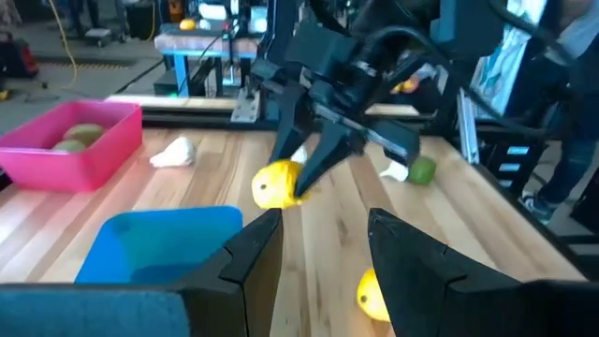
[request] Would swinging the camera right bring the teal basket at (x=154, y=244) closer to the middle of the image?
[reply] no
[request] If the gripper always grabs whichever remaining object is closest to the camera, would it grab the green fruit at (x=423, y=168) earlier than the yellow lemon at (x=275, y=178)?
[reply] no
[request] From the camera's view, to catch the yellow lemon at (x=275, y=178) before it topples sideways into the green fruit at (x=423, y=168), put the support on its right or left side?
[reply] right
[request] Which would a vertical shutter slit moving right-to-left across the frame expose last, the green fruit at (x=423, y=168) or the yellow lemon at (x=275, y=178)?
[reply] the yellow lemon
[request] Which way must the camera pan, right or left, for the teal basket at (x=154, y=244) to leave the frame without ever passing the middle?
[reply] right
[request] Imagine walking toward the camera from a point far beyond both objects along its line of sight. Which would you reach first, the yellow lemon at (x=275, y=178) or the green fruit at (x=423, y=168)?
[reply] the green fruit
